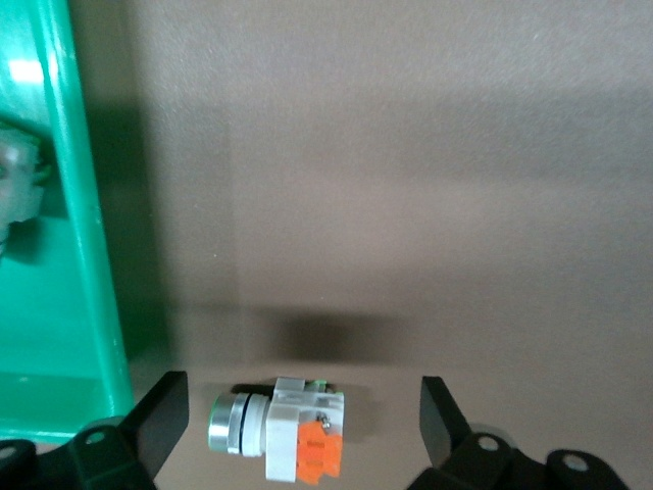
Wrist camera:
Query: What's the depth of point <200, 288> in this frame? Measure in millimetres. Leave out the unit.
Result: 180
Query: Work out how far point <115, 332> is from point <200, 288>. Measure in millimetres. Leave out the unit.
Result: 38
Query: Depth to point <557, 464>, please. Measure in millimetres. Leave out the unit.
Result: 96
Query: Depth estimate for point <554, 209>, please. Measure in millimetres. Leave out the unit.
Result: 158
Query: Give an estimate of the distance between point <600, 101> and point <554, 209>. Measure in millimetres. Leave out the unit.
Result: 42
